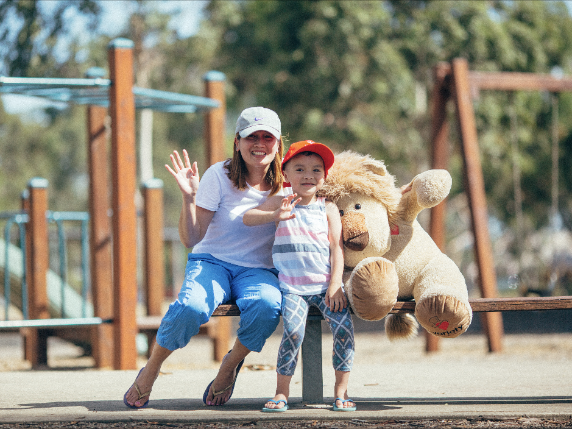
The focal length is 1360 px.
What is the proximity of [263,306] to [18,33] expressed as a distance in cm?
2678

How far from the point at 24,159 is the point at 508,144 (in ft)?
139

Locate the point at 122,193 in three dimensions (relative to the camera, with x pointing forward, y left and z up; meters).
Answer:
(10.39, 1.25, 0.16)

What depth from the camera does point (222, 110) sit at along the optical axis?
1366 centimetres

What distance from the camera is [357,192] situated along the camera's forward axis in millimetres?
6605

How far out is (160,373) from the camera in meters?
9.41

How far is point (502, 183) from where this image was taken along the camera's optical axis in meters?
37.9

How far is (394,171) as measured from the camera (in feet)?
110

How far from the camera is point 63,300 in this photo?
13308 mm

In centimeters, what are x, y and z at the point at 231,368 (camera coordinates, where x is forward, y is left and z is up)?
(624, 25, -71)

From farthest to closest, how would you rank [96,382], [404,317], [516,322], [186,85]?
[186,85] > [516,322] > [96,382] > [404,317]

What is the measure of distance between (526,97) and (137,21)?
11315 mm

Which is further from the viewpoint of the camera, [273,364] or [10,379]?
[273,364]

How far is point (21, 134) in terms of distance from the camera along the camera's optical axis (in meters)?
68.1

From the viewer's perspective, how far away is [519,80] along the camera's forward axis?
14.5 m

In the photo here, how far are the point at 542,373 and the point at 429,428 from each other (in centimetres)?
415

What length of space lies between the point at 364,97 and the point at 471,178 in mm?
15790

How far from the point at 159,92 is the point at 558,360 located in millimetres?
4269

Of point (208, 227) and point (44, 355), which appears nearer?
point (208, 227)

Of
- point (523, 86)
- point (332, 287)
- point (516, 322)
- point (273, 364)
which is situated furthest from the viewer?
point (516, 322)

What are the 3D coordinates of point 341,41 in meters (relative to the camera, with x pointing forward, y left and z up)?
(27.28, -1.11, 3.47)

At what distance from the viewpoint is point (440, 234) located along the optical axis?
13.7 metres

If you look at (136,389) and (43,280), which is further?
(43,280)
